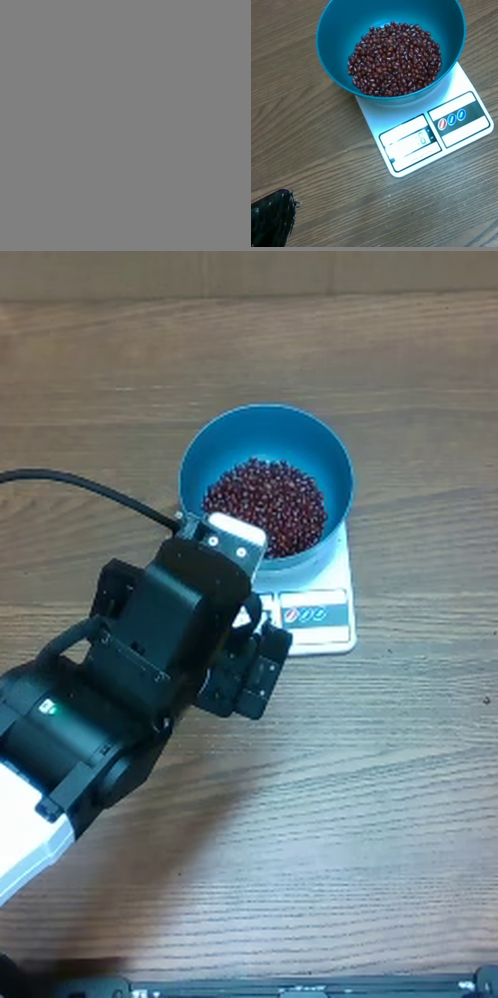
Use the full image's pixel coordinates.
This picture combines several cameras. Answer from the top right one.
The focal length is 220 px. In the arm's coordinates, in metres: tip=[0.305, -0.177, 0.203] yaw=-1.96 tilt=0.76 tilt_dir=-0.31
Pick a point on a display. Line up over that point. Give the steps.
Display: at (412, 139)
Spot straight below the gripper: (413, 197)
Gap right in the image ≈ 0.000 m
Gap up in the image ≈ 0.073 m
Image right, in the arm's axes = (cos(yaw), sin(yaw)) = (cos(-1.96), sin(-1.96)) = (-0.379, -0.925)
Image up, in the arm's axes = (-sin(yaw), cos(yaw)) = (0.925, -0.379)
Move = gap right × image right + gap up × image up = 0.000 × (-0.379, -0.925) + 0.073 × (0.925, -0.379) = (0.068, -0.028) m
Target = tip + move = (0.305, -0.177) + (0.068, -0.028) = (0.373, -0.205) m
Distance to move = √(0.068² + (-0.028)²) = 0.074 m
Lined up before moving (within 0.02 m)? 0.074 ≥ 0.02, so no
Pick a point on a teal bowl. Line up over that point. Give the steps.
Teal bowl: at (334, 41)
Spot straight below the gripper: (413, 197)
Gap right in the image ≈ -0.094 m
Gap up in the image ≈ 0.184 m
Image right, in the arm's axes = (cos(yaw), sin(yaw)) = (cos(-1.96), sin(-1.96)) = (-0.379, -0.925)
Image up, in the arm's axes = (-sin(yaw), cos(yaw)) = (0.925, -0.379)
Move = gap right × image right + gap up × image up = -0.094 × (-0.379, -0.925) + 0.184 × (0.925, -0.379) = (0.206, 0.017) m
Target = tip + move = (0.305, -0.177) + (0.206, 0.017) = (0.511, -0.160) m
Distance to move = √(0.206² + 0.017²) = 0.207 m
Lined up before moving (within 0.02 m)? 0.207 ≥ 0.02, so no
